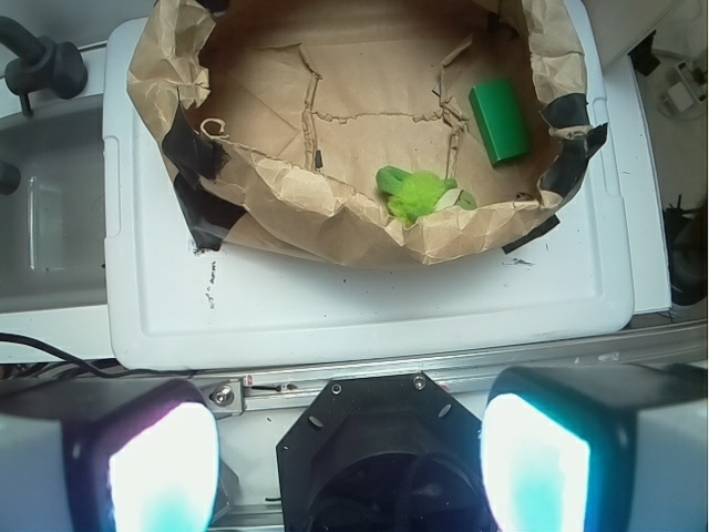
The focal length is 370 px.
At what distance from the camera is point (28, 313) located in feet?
1.001

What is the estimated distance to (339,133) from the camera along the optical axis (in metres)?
0.298

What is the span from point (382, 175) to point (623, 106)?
229 millimetres

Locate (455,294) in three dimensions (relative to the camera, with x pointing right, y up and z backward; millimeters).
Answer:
(96, -18, -293)

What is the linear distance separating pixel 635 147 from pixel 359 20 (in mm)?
264

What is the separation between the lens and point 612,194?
294 mm

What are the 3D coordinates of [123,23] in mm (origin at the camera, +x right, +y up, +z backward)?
(-192, 223, -304)

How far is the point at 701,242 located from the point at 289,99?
15.15 inches

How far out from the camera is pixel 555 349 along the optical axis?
0.289 metres

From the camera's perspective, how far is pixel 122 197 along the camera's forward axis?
29.8 centimetres

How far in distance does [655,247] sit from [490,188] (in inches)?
6.23

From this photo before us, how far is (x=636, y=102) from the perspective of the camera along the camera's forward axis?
0.298 metres

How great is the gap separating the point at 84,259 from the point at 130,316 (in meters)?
0.074

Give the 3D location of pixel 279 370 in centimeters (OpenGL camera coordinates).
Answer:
(-4.6, -8.0, -29.3)

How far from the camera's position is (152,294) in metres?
0.291

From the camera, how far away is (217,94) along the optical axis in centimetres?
29.8

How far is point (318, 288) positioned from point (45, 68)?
29.0cm

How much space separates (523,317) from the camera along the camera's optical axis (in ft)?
0.954
